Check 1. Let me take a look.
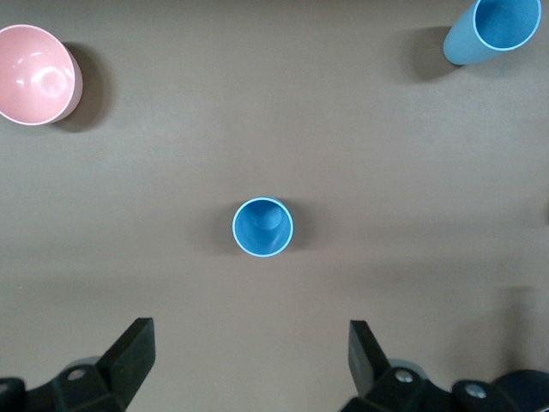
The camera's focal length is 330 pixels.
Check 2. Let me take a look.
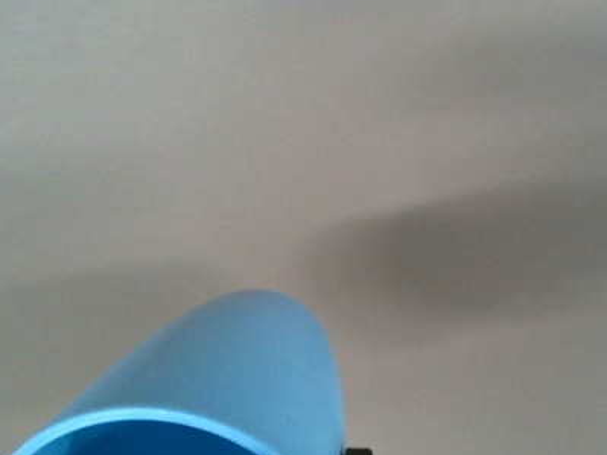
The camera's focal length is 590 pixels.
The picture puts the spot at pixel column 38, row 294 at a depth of 35.1 cm.
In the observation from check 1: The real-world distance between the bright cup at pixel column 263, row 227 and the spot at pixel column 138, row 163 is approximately 22.6 cm.
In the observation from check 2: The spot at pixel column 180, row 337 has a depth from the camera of 16.1 cm.
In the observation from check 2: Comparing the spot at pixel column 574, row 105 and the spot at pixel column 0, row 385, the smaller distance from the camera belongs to the spot at pixel column 574, row 105.
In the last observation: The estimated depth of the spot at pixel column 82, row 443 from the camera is 16.9 cm.
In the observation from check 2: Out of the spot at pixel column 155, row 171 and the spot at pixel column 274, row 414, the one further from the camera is the spot at pixel column 155, row 171.
